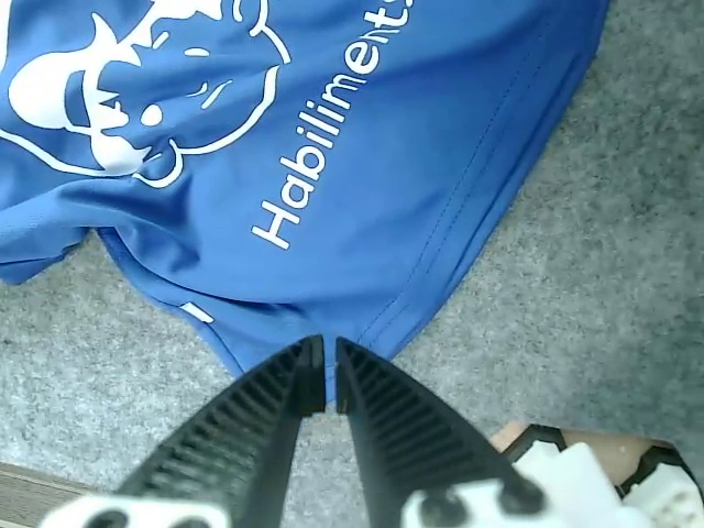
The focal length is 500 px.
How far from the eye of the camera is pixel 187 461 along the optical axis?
86 millimetres

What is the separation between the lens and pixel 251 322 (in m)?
0.24

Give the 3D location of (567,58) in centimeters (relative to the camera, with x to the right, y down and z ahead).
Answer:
(8.5, -8.1, 19.6)

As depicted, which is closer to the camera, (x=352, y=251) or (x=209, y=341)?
(x=352, y=251)

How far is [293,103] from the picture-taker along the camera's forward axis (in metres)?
0.22

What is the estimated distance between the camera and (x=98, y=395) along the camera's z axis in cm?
27.1

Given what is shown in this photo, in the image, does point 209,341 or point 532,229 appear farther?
point 209,341

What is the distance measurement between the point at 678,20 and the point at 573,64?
0.04 meters

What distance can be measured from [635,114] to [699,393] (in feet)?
0.41

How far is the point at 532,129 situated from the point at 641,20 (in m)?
0.06

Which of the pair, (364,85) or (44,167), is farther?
(44,167)

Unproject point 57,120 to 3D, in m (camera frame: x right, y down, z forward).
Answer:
(-0.129, -0.064, 0.219)

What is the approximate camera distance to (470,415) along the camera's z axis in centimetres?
23.6

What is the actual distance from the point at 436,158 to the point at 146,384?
0.19m

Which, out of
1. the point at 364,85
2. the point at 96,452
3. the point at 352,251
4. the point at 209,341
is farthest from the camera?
the point at 96,452

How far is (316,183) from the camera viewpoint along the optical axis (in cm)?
22.6

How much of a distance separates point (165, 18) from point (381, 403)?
200 millimetres

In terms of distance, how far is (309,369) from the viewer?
4.84 inches

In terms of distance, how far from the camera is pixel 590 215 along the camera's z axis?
0.696 ft

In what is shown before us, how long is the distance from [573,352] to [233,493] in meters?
0.19

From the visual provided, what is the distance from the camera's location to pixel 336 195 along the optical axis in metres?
0.23

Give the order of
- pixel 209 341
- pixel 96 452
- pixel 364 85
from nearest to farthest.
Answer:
pixel 364 85 → pixel 209 341 → pixel 96 452

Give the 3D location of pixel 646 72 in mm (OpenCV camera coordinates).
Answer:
(117, -77, 198)
